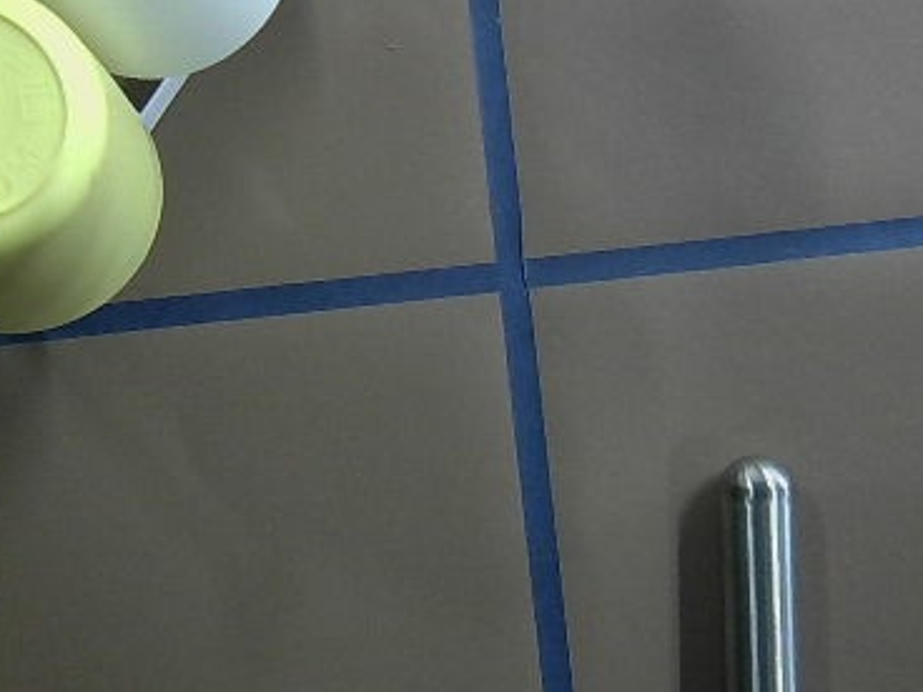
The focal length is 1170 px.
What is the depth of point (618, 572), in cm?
38.2
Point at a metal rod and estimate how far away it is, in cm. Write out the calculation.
Location: (761, 560)
Edge pixels: (730, 679), (795, 677)
Size in the image = √((795 - 730)² + (679 - 677)²) = 65 px
Physical size ≈ 2.0 cm
Depth = focal length × physical size / size in the image = 1170 × 2.0 / 65 = 36.0 cm
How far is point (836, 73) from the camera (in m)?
0.387
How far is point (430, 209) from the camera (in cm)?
38.3
